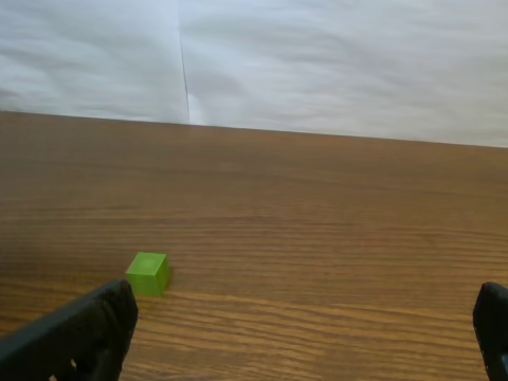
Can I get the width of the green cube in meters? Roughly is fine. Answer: 0.04 m
